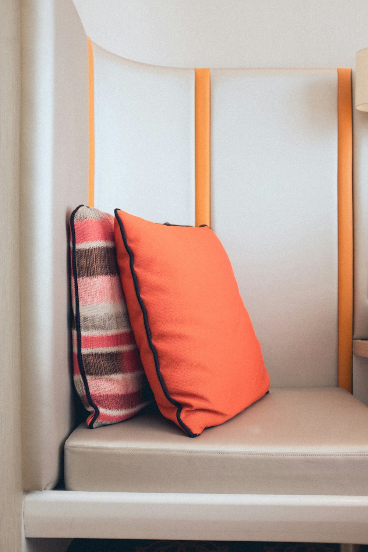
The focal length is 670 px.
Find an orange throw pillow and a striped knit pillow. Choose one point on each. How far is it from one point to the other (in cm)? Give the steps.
Orange throw pillow: pixel (188, 322), depth ≈ 127.1 cm
Striped knit pillow: pixel (101, 324), depth ≈ 129.5 cm
Offset in the image plane ≈ 17.0 cm
Depth offset = 129.5 - 127.1 = 2.4 cm
Total distance = √(offset in the image plane² + depth offset²) = √(17.0² + 2.4²) = 17.2 cm
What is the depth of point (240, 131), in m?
1.777
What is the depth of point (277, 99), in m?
1.774
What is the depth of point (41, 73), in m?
1.219
